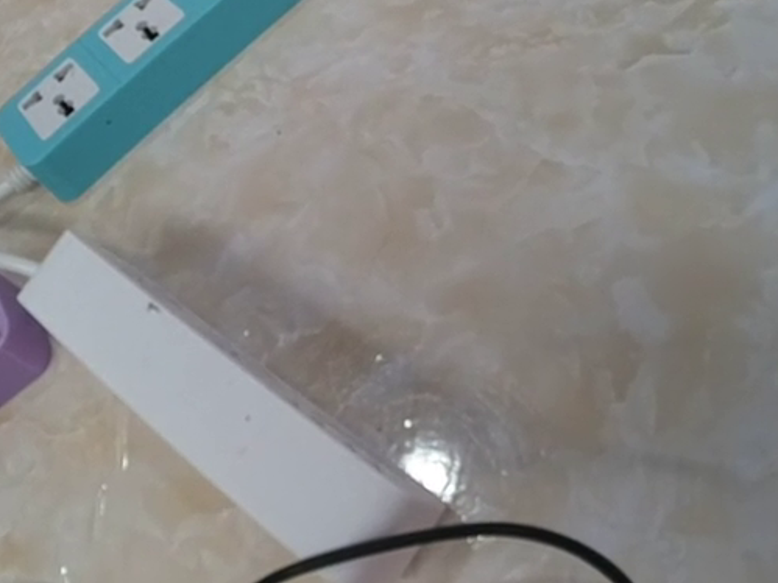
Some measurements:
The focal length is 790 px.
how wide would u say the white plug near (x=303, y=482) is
3.1 cm.

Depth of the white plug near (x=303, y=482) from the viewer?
20.5 cm.

